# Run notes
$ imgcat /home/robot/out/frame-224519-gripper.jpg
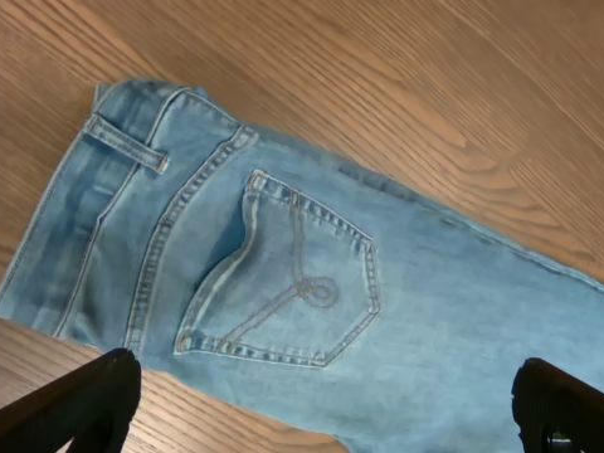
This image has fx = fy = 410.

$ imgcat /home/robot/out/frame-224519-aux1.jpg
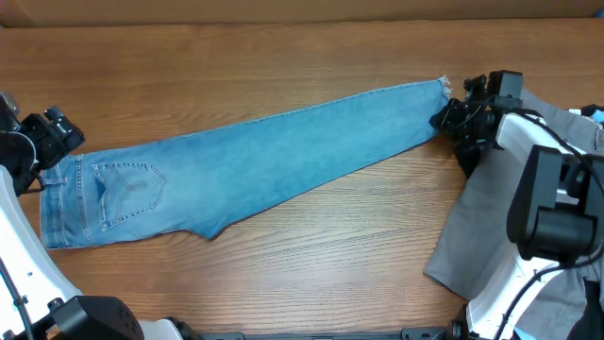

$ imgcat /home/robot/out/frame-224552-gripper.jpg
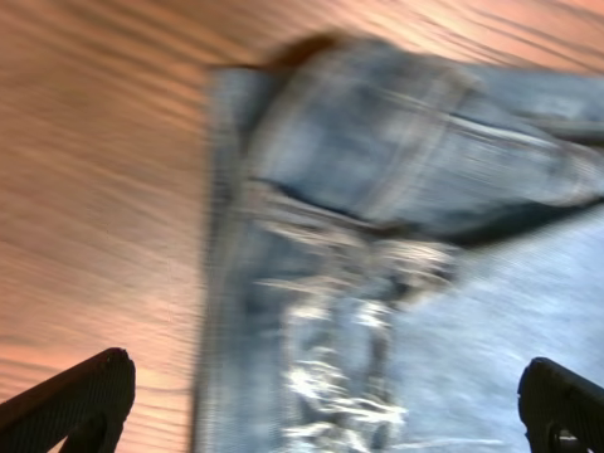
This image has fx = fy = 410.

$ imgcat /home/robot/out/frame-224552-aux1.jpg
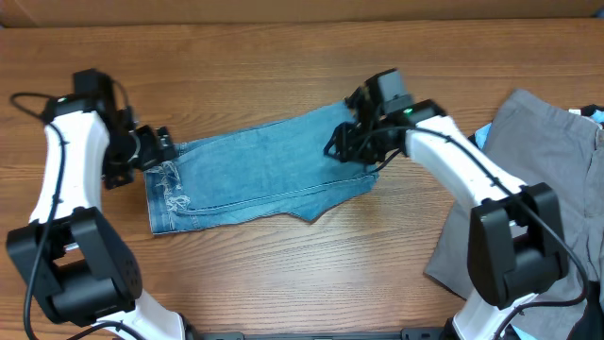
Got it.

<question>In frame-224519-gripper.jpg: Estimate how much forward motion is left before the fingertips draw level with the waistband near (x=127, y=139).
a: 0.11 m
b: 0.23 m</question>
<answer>b</answer>
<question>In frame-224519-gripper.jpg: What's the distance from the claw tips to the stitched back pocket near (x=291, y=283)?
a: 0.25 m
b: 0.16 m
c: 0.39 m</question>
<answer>a</answer>
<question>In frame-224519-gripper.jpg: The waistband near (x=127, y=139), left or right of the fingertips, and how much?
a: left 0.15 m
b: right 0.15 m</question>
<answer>a</answer>
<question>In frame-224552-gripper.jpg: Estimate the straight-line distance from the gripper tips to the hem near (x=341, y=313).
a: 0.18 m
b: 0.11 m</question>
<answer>b</answer>
